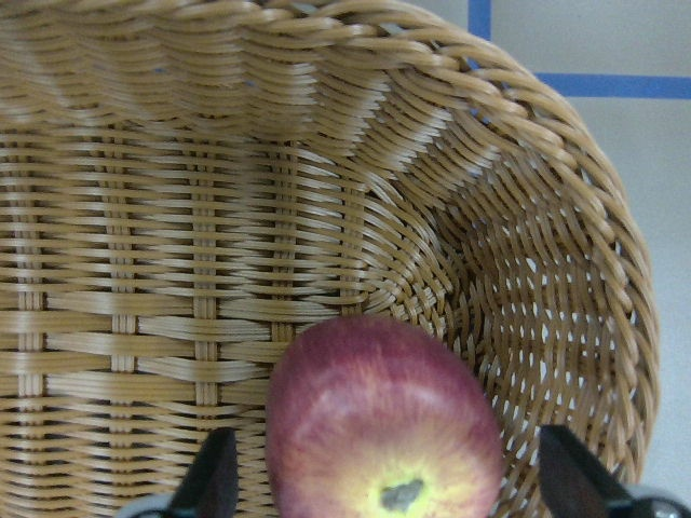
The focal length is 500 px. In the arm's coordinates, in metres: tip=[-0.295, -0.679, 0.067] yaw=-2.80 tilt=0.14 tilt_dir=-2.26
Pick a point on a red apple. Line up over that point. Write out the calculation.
Red apple: pixel (382, 431)
Spot straight below the gripper: (384, 439)
Gap right in the picture: about -0.001 m
Gap up in the picture: about 0.005 m
Picture right, in the arm's axes = (cos(yaw), sin(yaw)) = (cos(-2.80), sin(-2.80)) = (-0.942, -0.335)
Picture up, in the arm's axes = (-sin(yaw), cos(yaw)) = (0.335, -0.942)
Move = gap right * picture right + gap up * picture up = -0.001 * (-0.942, -0.335) + 0.005 * (0.335, -0.942) = (0.003, -0.004) m
New position = tip + move = (-0.295, -0.679) + (0.003, -0.004) = (-0.292, -0.683) m
Distance to move = sqrt(0.003^2 + (-0.004)^2) = 0.005 m
Lined up already (within 0.02 m)? 0.005 < 0.02, so yes
